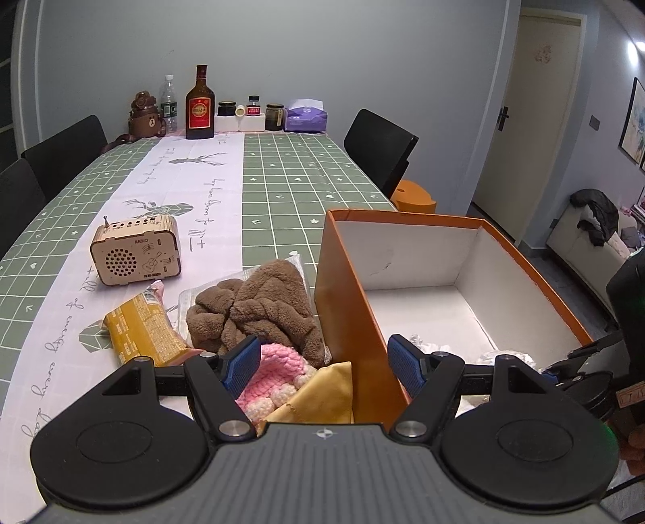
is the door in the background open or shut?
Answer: the door looks shut.
Distance of the table at (282, 194) from camera < 92 centimetres? (yes/no)
Answer: Yes
Give me the range from the camera to the point at (540, 240).
Answer: Approx. 201.0 centimetres
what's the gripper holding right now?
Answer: nothing, as far as i can see
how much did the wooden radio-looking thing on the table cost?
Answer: i can't tell its price from the photo.
